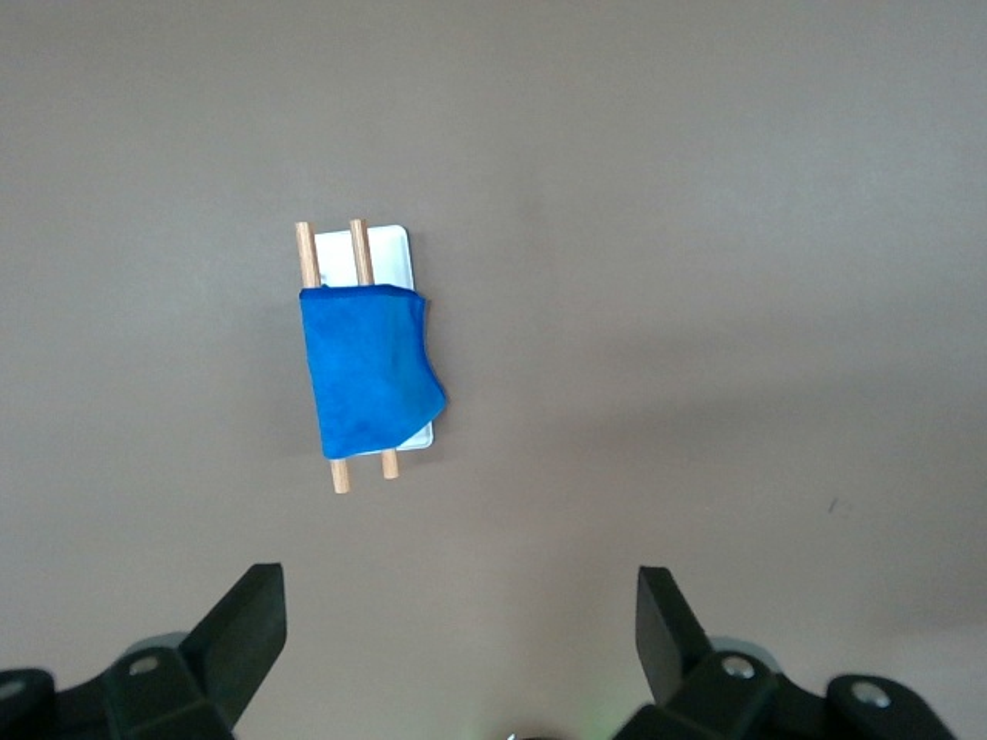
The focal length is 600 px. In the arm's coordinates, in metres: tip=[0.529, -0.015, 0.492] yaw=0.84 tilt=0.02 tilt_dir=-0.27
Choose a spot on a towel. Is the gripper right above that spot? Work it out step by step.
Towel: at (367, 372)
Going straight down, the gripper lands at: (486, 386)
Error right in the picture ≈ -0.104 m
Error up in the picture ≈ 0.030 m
Picture right, in the arm's axes = (cos(yaw), sin(yaw)) = (cos(0.84), sin(0.84)) = (0.667, 0.745)
Picture up, in the arm's axes = (-sin(yaw), cos(yaw)) = (-0.745, 0.667)
Move = error right × picture right + error up × picture up = -0.104 × (0.667, 0.745) + 0.030 × (-0.745, 0.667) = (-0.092, -0.057) m
New position = tip + move = (0.529, -0.015) + (-0.092, -0.057) = (0.437, -0.072) m
Distance to move = √((-0.092)² + (-0.057)²) = 0.108 m
Lined up (within 0.02 m)? 0.108 ≥ 0.02, so no
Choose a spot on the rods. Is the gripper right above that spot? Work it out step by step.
Rods: at (341, 470)
Going straight down, the gripper lands at: (486, 386)
Error right in the picture ≈ -0.132 m
Error up in the picture ≈ -0.061 m
Picture right, in the arm's axes = (cos(yaw), sin(yaw)) = (cos(0.84), sin(0.84)) = (0.667, 0.745)
Picture up, in the arm's axes = (-sin(yaw), cos(yaw)) = (-0.745, 0.667)
Move = error right × picture right + error up × picture up = -0.132 × (0.667, 0.745) + (-0.061) × (-0.745, 0.667) = (-0.043, -0.139) m
New position = tip + move = (0.529, -0.015) + (-0.043, -0.139) = (0.486, -0.154) m
Distance to move = √((-0.043)² + (-0.139)²) = 0.145 m
Lined up (within 0.02 m)? 0.145 ≥ 0.02, so no
